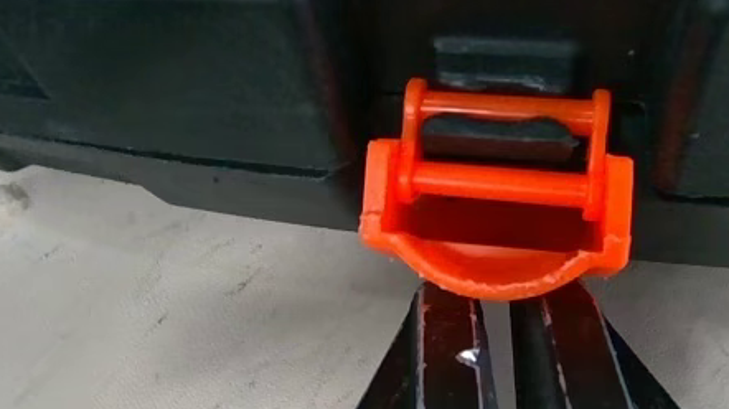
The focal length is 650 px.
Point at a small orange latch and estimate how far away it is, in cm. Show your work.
Position in the image: (497, 197)
Edge pixels: (363, 183), (634, 200)
Span in the image = sqrt((634 - 363)^2 + (200 - 183)^2) = 272 px
Actual span: about 2.8 cm
Distance from the camera = focal length * actual span / span in the image = 650 * 2.8 / 272 = 6.7 cm
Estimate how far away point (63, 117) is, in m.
0.08
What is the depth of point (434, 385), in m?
0.07
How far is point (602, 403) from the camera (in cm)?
6.4
